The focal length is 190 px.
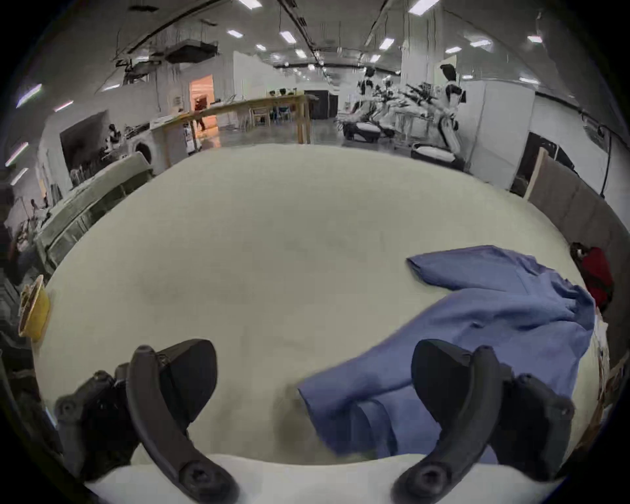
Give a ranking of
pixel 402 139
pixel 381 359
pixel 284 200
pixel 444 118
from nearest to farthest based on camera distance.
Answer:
pixel 381 359 → pixel 284 200 → pixel 444 118 → pixel 402 139

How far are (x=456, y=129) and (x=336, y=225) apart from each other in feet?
8.510

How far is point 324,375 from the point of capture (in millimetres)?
129

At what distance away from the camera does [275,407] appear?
11.1cm

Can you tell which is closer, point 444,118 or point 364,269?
point 364,269

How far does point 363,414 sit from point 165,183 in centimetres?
78.4

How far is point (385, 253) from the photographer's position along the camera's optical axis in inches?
9.53

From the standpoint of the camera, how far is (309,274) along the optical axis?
0.215m

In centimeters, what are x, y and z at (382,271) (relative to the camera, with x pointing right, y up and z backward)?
(8.2, -2.3, -21.9)

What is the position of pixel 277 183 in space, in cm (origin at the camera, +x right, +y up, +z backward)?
(-8.8, 16.3, -41.5)

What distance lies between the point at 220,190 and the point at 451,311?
1.620 feet

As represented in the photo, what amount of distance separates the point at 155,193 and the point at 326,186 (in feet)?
1.794

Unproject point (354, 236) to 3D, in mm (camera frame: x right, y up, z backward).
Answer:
(58, 25, -269)

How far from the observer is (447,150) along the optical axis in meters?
1.748

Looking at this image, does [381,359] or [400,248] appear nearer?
[381,359]

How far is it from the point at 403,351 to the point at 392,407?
0.168ft

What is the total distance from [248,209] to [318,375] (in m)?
0.296

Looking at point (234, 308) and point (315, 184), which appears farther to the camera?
point (315, 184)

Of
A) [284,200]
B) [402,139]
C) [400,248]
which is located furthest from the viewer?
[402,139]

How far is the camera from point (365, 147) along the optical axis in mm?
2820

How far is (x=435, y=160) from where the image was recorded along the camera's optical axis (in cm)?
172.6

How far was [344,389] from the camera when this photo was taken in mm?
120

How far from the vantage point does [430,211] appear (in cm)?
34.0
